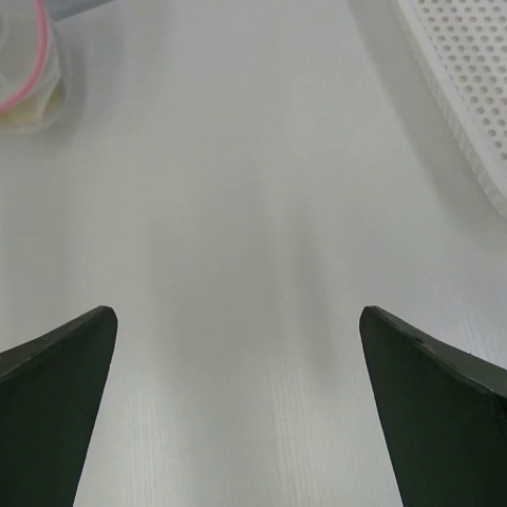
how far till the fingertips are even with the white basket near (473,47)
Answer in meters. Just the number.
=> 0.309
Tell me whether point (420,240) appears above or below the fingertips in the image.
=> Above.
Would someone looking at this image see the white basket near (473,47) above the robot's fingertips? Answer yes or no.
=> Yes.
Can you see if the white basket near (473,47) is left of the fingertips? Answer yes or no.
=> No.
